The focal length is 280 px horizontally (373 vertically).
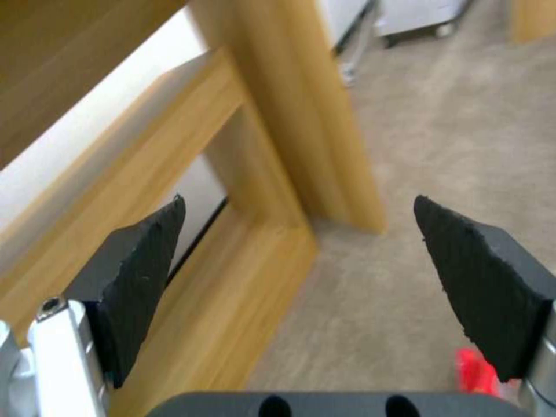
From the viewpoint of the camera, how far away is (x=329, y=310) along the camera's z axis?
67.9 centimetres

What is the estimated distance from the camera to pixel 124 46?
0.49 metres

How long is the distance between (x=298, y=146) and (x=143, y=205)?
41.5 cm

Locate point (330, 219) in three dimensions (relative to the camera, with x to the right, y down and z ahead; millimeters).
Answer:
(156, 29, 853)

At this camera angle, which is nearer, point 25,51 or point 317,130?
point 25,51

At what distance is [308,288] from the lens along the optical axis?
2.447 ft

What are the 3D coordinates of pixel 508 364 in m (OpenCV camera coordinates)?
(0.064, 0.033, 0.078)

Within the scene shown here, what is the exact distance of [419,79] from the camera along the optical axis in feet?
3.44

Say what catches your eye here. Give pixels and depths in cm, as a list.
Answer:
- red wrapper (477, 370): 43.2 cm

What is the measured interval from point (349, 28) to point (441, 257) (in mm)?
1744

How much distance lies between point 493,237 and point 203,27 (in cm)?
79.5

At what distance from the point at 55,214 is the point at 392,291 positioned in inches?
25.56

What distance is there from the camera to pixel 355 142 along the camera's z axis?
2.054 feet

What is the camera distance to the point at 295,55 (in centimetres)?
58.3

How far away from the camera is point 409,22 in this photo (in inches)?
46.20

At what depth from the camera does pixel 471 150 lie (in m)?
0.74

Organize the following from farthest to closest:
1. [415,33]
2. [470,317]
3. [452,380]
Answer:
[415,33] > [452,380] > [470,317]

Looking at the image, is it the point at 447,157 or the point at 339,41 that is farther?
the point at 339,41
